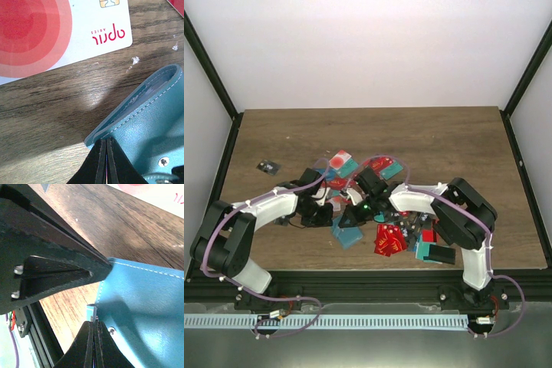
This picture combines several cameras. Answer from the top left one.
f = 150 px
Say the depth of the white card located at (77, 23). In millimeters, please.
77 millimeters
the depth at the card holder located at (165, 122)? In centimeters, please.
9.4 centimeters
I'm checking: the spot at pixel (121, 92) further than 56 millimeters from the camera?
yes
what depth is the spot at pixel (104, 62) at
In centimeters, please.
8.9 centimeters
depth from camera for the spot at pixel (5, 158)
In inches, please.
3.6 inches
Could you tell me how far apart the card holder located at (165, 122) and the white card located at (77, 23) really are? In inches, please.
3.2 inches
